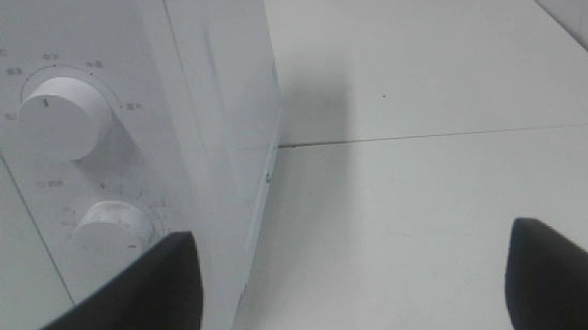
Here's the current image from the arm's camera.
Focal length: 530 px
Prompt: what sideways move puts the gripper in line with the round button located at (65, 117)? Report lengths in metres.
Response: 0.125 metres left

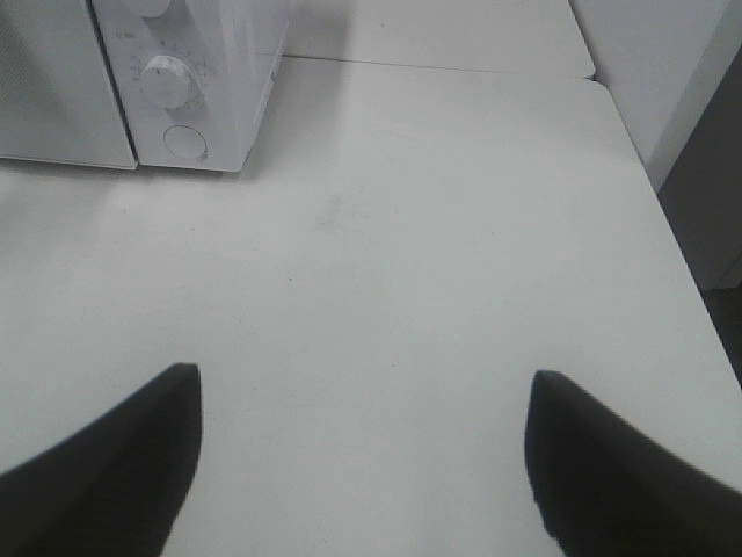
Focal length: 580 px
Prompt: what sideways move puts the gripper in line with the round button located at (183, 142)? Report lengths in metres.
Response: 0.153 metres left

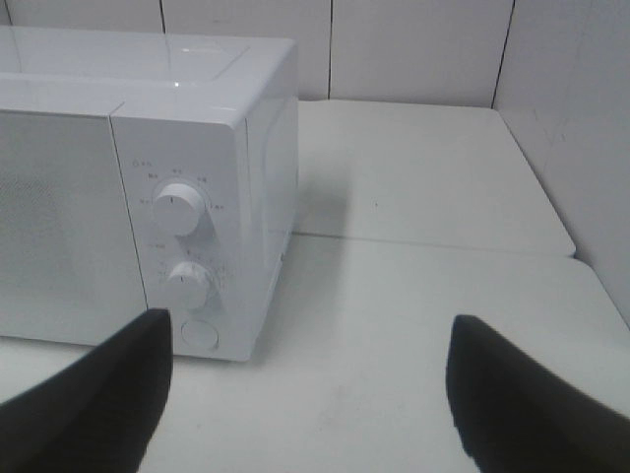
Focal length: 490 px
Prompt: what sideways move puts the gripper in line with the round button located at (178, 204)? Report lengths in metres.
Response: 0.097 metres left

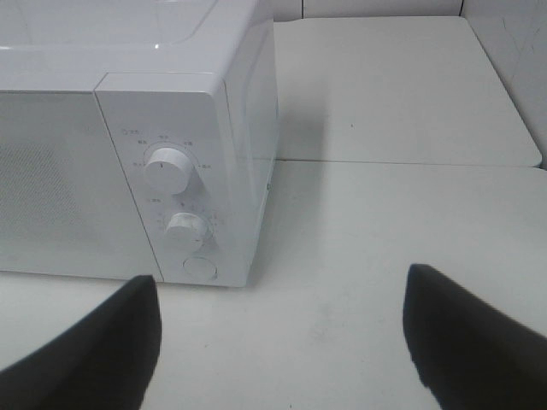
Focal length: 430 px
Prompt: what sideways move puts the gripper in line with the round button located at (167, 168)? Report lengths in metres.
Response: 0.068 metres left

